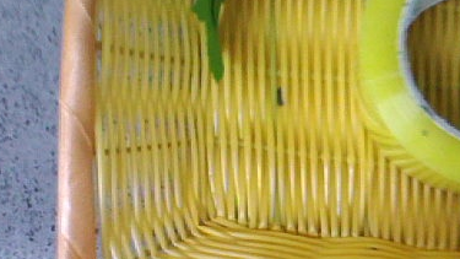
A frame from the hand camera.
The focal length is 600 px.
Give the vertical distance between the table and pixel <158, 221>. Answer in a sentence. It's 3.8cm up.
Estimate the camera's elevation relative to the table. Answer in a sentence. The camera is at 28.2cm.
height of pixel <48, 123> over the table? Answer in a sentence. It's 0.0cm up.
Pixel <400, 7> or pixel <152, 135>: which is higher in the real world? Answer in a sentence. Pixel <400, 7> is higher.
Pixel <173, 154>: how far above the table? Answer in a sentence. It's 2.7cm up.
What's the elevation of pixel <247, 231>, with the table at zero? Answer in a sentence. Its height is 1.6cm.
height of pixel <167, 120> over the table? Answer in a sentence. Its height is 2.7cm.
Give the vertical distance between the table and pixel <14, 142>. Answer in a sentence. Its height is 0.0cm.
